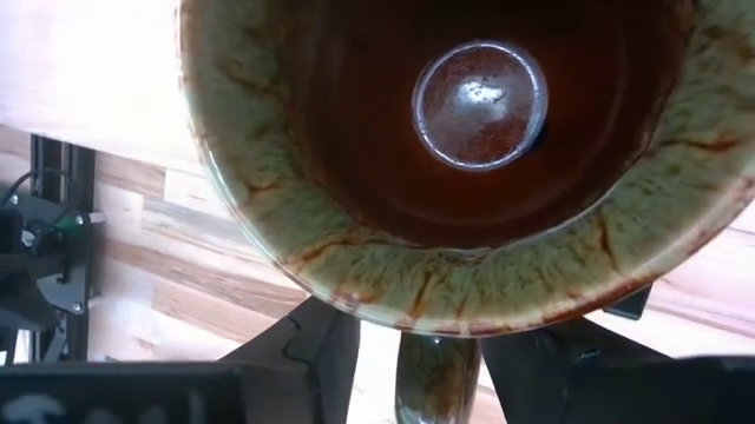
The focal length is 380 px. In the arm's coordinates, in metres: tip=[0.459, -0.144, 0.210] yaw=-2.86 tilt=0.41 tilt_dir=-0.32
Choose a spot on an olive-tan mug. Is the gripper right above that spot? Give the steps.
Olive-tan mug: at (354, 265)
Spot straight below the gripper: (482, 202)
Error right in the picture ≈ 0.000 m
Error up in the picture ≈ 0.016 m (measured parallel to the ground, though from here the point appears below the landing spot)
Picture right, in the arm's axes = (cos(yaw), sin(yaw)) = (cos(-2.86), sin(-2.86)) = (-0.961, -0.278)
Picture up, in the arm's axes = (-sin(yaw), cos(yaw)) = (0.278, -0.961)
Move = error right * picture right + error up * picture up = 0.000 * (-0.961, -0.278) + 0.016 * (0.278, -0.961) = (0.004, -0.015) m
New position = tip + move = (0.459, -0.144) + (0.004, -0.015) = (0.463, -0.159) m
Length of the move = sqrt(0.004^2 + (-0.015)^2) = 0.016 m
Lined up (within 0.02 m)? 0.016 < 0.02, so yes
